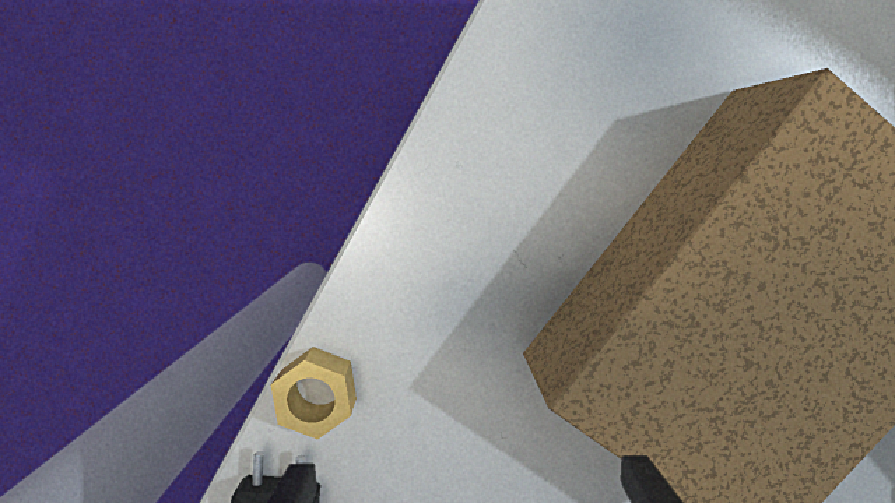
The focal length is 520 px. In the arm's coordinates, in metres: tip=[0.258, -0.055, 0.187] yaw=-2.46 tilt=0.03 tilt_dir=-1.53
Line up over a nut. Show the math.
Nut: at (306, 411)
Where the gripper would land: (450, 312)
Offset right in the picture ~ -0.066 m
Offset up in the picture ~ -0.042 m
Picture right, in the arm's axes = (cos(yaw), sin(yaw)) = (cos(-2.46), sin(-2.46)) = (-0.777, -0.630)
Picture up, in the arm's axes = (-sin(yaw), cos(yaw)) = (0.630, -0.777)
Move = offset right * picture right + offset up * picture up = -0.066 * (-0.777, -0.630) + (-0.042) * (0.630, -0.777) = (0.025, 0.074) m
New position = tip + move = (0.258, -0.055) + (0.025, 0.074) = (0.283, 0.019) m
Distance to move = sqrt(0.025**2 + 0.074**2) = 0.078 m
Lined up already (within 0.02 m)? 0.078 >= 0.02, so no
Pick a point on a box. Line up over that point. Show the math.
Box: at (744, 305)
Where the gripper would land: (450, 312)
Offset right in the picture ~ 0.101 m
Offset up in the picture ~ 0.017 m
Picture right, in the arm's axes = (cos(yaw), sin(yaw)) = (cos(-2.46), sin(-2.46)) = (-0.777, -0.630)
Picture up, in the arm's axes = (-sin(yaw), cos(yaw)) = (0.630, -0.777)
Move = offset right * picture right + offset up * picture up = 0.101 * (-0.777, -0.630) + 0.017 * (0.630, -0.777) = (-0.068, -0.077) m
New position = tip + move = (0.258, -0.055) + (-0.068, -0.077) = (0.190, -0.132) m
Distance to move = sqrt((-0.068)**2 + (-0.077)**2) = 0.103 m
Lined up already (within 0.02 m)? 0.103 >= 0.02, so no
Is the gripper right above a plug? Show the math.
Plug: at (262, 484)
Where the gripper would land: (450, 312)
Offset right in the picture ~ -0.089 m
Offset up in the picture ~ -0.076 m
Picture right, in the arm's axes = (cos(yaw), sin(yaw)) = (cos(-2.46), sin(-2.46)) = (-0.777, -0.630)
Picture up, in the arm's axes = (-sin(yaw), cos(yaw)) = (0.630, -0.777)
Move = offset right * picture right + offset up * picture up = -0.089 * (-0.777, -0.630) + (-0.076) * (0.630, -0.777) = (0.021, 0.115) m
New position = tip + move = (0.258, -0.055) + (0.021, 0.115) = (0.279, 0.060) m
Distance to move = sqrt(0.021**2 + 0.115**2) = 0.117 m
Lined up (within 0.02 m)? 0.117 >= 0.02, so no
